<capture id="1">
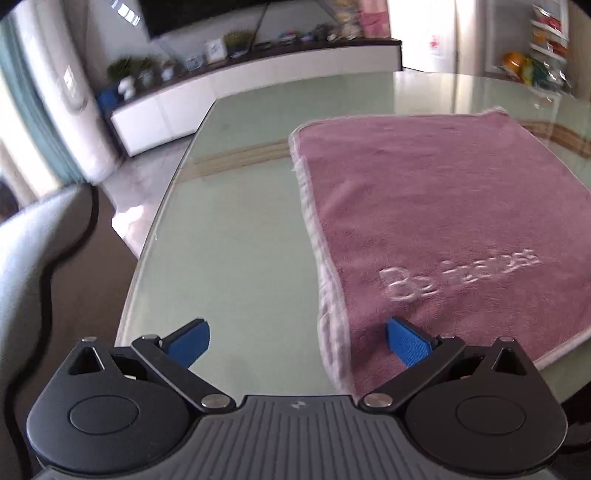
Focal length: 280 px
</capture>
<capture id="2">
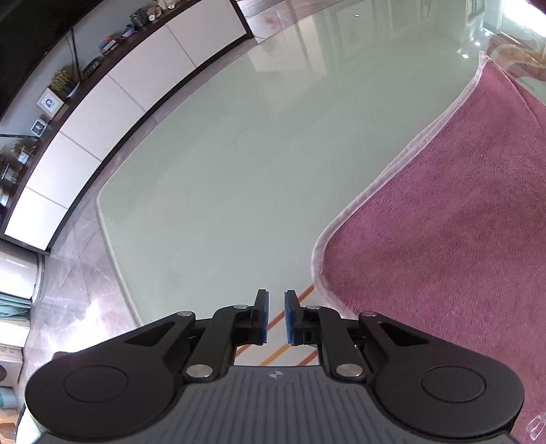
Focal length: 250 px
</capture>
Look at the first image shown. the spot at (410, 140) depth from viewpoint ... 11 inches.
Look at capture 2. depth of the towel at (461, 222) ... 6 inches.
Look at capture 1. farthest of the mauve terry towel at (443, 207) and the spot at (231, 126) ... The spot at (231, 126).
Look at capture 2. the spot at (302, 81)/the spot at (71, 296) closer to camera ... The spot at (302, 81).
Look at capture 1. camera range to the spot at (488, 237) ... 7 inches.
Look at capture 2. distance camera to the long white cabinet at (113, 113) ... 42 inches.
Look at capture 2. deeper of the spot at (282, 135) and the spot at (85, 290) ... The spot at (85, 290).
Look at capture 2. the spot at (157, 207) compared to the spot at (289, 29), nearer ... The spot at (157, 207).
